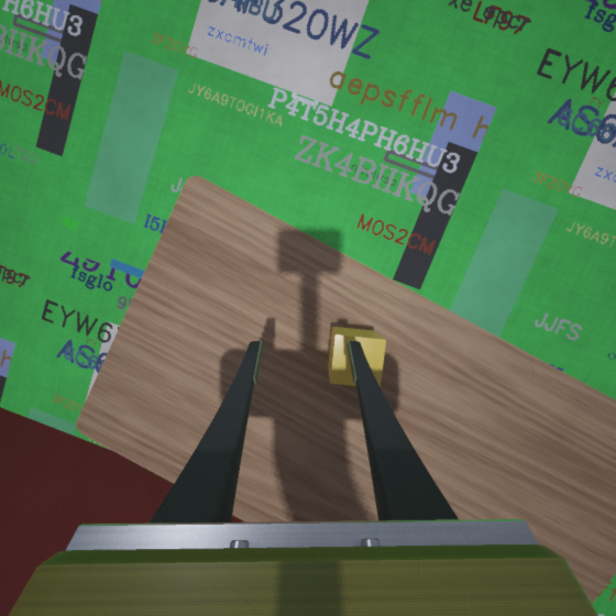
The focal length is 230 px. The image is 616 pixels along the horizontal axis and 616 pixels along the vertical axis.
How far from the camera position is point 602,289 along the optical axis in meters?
0.177

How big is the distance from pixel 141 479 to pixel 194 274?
613mm

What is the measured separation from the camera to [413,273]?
0.182 meters

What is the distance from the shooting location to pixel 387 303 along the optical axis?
18.4cm

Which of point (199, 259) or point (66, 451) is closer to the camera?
point (199, 259)

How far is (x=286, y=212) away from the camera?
0.183 m

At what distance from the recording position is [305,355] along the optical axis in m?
0.190

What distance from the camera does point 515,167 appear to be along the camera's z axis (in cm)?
17.3

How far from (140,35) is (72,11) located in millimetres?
55

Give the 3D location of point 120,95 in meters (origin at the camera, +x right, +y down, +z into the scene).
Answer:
(-0.145, -0.164, 0.181)

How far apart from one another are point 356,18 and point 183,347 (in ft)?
0.917

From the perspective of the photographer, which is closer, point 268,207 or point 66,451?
point 268,207

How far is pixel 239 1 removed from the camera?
6.75 inches

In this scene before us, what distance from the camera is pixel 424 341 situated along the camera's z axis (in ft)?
0.607

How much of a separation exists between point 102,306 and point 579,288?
1.240 ft

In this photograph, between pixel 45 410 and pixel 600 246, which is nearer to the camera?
pixel 600 246

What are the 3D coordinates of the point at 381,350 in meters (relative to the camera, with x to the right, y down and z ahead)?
(0.048, 0.028, 0.154)

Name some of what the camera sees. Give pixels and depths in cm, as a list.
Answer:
- block [341, 353]: 15.5 cm
